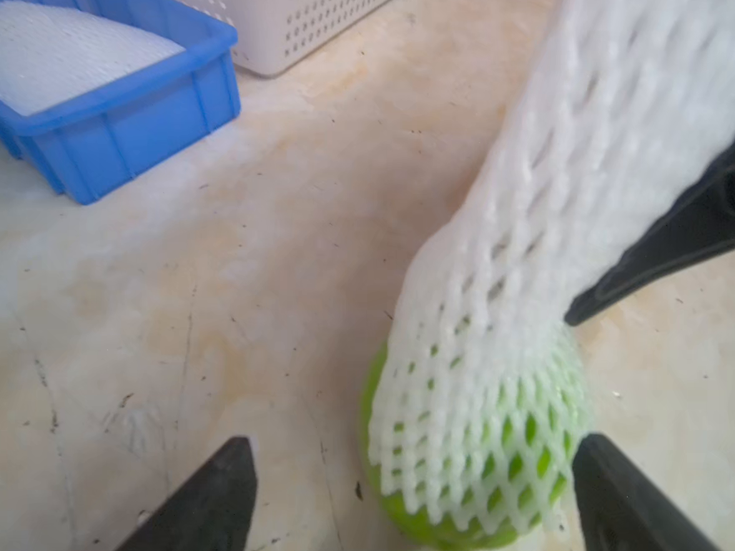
**Question:** how far forward must the claw go to be level with the blue tray at (105,135)
Use cm.
**Answer:** roughly 16.7 centimetres

**Question:** Compared with the jaws, is the blue tray at (105,135) on the left or the right?
**Answer:** left

